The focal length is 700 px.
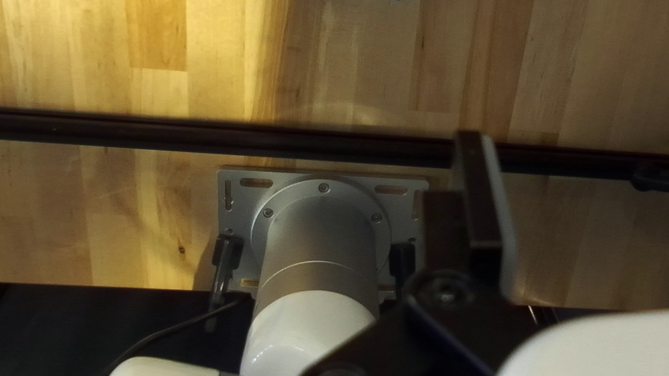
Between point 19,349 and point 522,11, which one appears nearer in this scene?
point 522,11

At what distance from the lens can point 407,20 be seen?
22.00 inches

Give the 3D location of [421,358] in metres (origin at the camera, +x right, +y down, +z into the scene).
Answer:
(0.012, 0.024, 0.098)

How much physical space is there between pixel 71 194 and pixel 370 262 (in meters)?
0.269

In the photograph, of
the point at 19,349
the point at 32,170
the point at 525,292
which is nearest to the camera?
the point at 32,170

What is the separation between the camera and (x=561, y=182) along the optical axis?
619 mm

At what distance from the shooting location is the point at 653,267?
26.10 inches

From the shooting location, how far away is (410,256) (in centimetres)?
63.7

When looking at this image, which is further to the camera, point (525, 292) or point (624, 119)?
point (525, 292)

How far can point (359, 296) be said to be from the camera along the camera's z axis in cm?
50.1

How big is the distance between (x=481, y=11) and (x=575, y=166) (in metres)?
0.160

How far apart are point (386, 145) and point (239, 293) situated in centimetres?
19.9

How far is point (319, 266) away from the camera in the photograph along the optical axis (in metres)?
0.500

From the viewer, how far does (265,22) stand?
21.99 inches

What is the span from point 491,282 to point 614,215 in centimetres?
58.1

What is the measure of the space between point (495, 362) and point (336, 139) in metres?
0.510

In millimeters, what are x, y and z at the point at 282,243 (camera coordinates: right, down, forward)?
(-38, 41, 533)

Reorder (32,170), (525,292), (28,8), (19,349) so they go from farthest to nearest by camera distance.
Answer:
(19,349), (525,292), (32,170), (28,8)

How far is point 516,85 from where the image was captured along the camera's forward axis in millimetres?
584

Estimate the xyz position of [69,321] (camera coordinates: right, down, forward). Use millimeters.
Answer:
(-383, 194, 1064)

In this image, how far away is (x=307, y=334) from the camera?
1.450 feet

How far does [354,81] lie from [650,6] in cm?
25.2

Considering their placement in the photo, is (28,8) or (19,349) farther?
(19,349)
